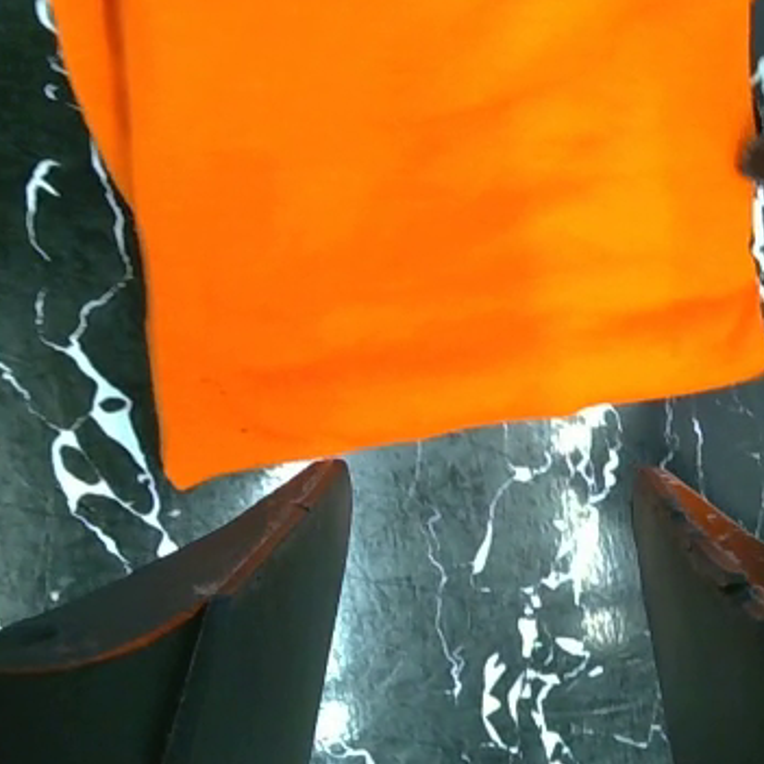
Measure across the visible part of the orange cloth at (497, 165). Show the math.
True size ~ 20.7 cm
Endpoints: (109, 165), (734, 165)
Apparent size = 734 - 109 = 625 px
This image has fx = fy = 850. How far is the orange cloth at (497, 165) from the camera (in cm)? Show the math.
Depth = focal length * true size / apparent size = 850 * 20.7 / 625 = 28.2 cm
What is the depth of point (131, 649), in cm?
6.5
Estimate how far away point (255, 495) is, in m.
0.268
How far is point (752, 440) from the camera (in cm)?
35.7
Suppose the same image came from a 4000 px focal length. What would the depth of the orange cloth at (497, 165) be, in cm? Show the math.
Depth = focal length * true size / apparent size = 4000 * 20.7 / 625 = 132.5 cm
